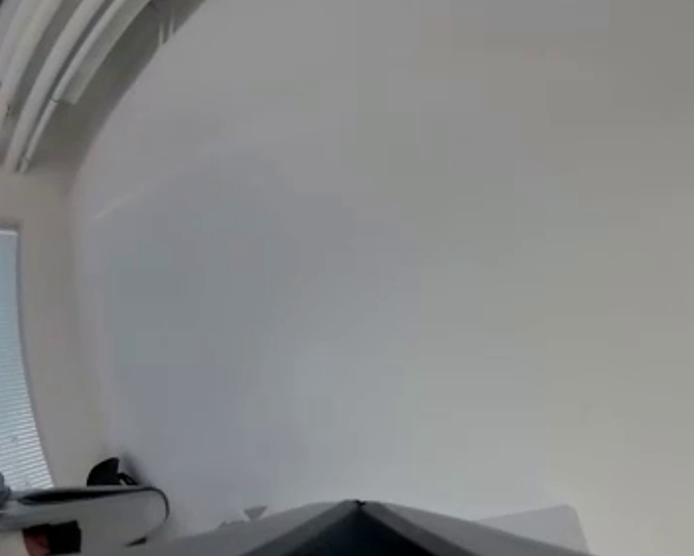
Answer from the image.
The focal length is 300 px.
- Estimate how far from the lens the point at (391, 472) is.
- Approximately 44.9 centimeters.
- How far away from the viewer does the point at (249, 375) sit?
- Approximately 61.6 centimeters.
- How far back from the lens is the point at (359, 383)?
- Approximately 49.7 centimeters.
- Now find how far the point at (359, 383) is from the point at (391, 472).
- Approximately 17.5 centimeters.
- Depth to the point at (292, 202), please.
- Approximately 61.1 centimeters.
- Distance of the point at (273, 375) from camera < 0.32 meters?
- No.
